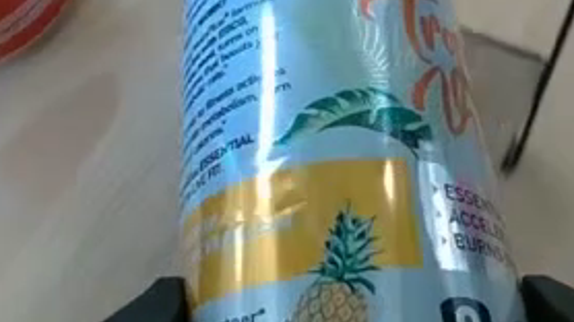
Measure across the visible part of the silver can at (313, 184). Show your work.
Physical span ≈ 4.8 cm
Opposite edges: (182, 184), (492, 184)
Apparent span = 492 − 182 = 310 px
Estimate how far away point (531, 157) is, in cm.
21.1
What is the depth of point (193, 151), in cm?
10.9
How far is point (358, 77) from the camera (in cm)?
10.0
